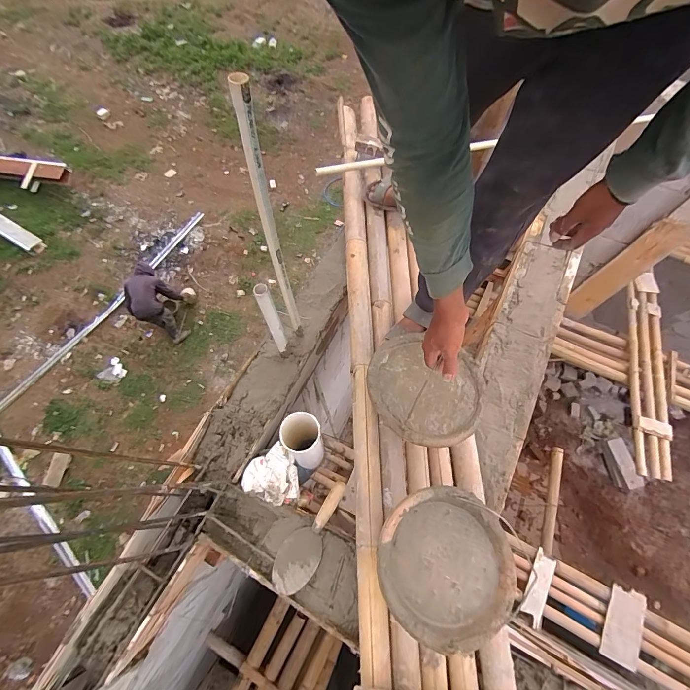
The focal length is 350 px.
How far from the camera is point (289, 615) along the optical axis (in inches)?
74.66

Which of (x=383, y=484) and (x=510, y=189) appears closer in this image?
(x=510, y=189)

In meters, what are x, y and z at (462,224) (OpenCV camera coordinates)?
(0.155, -0.159, 0.455)

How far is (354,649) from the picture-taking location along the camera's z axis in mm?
748

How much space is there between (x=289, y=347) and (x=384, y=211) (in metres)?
0.575

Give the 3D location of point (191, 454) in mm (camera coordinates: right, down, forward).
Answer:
(-402, 286, 906)

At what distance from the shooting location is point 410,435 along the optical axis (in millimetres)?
701

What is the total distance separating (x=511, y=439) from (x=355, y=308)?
55.9 cm

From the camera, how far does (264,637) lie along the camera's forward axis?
1.852 meters

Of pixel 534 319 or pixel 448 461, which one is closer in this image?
pixel 448 461

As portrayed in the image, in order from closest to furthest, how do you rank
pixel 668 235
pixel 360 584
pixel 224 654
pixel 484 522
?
pixel 484 522
pixel 360 584
pixel 224 654
pixel 668 235

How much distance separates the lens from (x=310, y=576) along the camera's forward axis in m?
0.795

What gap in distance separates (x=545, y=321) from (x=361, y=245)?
24.84 inches

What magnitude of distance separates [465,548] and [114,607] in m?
0.773

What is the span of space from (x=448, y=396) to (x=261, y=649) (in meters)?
1.953

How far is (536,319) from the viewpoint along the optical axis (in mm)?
1096

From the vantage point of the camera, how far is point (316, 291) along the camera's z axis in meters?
1.103

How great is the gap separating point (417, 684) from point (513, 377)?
75.4cm

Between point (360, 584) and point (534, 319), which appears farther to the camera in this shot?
point (534, 319)

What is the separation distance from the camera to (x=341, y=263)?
1143 mm

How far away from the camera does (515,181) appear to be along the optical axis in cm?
50.9

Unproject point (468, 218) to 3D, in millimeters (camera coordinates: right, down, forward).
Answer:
(163, -167, 458)

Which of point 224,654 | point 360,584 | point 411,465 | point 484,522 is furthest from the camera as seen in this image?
point 224,654
